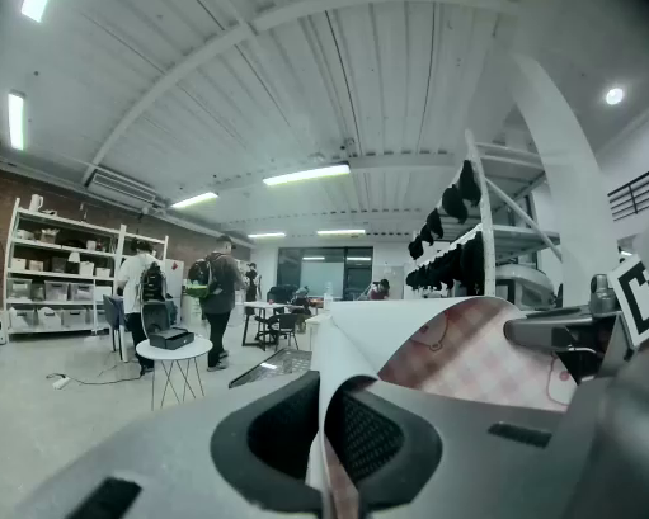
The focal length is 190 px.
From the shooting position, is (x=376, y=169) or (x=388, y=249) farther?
(x=388, y=249)

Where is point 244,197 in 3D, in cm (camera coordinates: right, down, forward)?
(-163.0, -130.6, 370.5)

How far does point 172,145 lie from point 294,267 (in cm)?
438.6

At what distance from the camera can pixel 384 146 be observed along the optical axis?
220.9cm

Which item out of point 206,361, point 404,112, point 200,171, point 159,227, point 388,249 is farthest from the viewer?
point 388,249

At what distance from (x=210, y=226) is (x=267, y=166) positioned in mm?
3315

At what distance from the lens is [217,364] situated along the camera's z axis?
196.9 cm

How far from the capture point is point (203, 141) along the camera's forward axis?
6.667ft

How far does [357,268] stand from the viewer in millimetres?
5611

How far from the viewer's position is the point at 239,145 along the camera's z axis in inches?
86.53

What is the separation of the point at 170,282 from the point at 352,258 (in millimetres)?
4752

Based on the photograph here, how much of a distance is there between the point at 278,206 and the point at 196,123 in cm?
251.7

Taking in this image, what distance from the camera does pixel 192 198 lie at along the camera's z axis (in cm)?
284.4

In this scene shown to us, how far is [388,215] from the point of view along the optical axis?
420.1 cm

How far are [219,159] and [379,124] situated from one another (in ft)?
7.146

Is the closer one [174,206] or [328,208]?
[174,206]

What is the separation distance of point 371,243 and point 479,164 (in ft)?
15.956

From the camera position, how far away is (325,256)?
579.8cm

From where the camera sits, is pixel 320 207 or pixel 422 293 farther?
pixel 320 207

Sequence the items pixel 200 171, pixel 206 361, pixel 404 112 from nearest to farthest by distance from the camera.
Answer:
pixel 404 112
pixel 206 361
pixel 200 171

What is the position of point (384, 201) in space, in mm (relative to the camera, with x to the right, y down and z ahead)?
(1185, -1174, 3700)

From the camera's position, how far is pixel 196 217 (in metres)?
4.629

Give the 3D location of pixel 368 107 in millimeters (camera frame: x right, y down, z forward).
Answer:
(448, -1528, 1650)
